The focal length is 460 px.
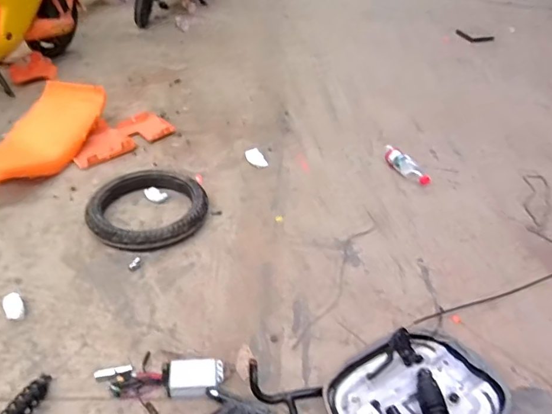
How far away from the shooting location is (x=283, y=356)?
104.2 cm

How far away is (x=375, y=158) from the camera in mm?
1735

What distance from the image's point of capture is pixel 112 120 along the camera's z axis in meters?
1.86

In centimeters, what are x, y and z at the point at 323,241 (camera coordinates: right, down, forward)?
(14.0, 10.0, 137.2)

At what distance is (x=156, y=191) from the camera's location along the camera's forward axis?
1.48m

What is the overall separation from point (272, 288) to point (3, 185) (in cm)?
96.9

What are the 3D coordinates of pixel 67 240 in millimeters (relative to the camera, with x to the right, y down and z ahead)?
(-613, 98, 1313)

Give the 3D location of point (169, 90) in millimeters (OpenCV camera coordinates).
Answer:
(-517, -563, 2202)

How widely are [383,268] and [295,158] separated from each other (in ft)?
1.99

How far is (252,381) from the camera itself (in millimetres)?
922

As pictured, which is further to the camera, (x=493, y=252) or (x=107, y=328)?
(x=493, y=252)

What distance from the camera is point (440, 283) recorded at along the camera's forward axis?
49.75 inches

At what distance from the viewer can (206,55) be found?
8.585 ft

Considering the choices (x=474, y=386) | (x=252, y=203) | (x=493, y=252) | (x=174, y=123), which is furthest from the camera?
(x=174, y=123)

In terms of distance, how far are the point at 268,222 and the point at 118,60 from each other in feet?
5.33

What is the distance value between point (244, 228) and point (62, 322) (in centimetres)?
56.1

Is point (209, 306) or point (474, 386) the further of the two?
point (209, 306)

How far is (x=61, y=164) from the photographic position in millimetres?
1572

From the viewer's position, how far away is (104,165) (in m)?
1.64

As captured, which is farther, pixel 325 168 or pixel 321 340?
pixel 325 168

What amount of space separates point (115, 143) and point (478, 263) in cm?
130.2

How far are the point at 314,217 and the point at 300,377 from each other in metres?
0.55

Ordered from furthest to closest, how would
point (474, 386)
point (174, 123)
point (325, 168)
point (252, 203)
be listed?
point (174, 123)
point (325, 168)
point (252, 203)
point (474, 386)
